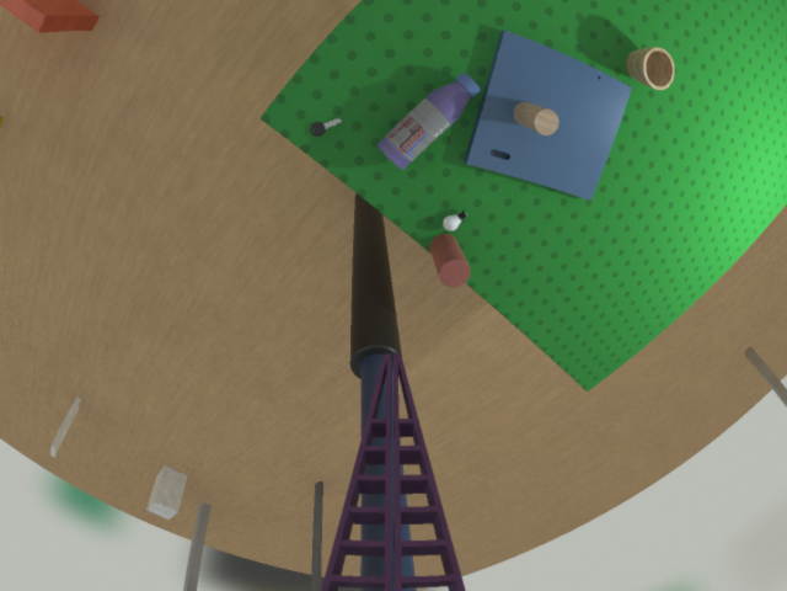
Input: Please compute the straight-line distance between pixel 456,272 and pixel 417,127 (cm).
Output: 18.6 centimeters.
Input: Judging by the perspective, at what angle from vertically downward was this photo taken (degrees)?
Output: 35 degrees.
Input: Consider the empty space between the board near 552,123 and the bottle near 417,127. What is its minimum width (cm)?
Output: 1.3 centimeters.
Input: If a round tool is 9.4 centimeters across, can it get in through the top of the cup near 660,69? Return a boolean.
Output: False
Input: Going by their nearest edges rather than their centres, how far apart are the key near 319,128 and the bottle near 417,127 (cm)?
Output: 5.4 centimeters.
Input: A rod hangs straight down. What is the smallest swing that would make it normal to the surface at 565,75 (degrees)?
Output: 0 degrees.
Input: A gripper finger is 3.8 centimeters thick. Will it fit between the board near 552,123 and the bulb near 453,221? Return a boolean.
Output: True
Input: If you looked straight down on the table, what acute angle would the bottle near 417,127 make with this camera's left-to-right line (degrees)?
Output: 45 degrees.
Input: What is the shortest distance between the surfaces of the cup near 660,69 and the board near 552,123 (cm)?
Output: 1.4 centimeters.
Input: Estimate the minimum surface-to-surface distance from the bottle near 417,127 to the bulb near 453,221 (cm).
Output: 9.5 centimeters.
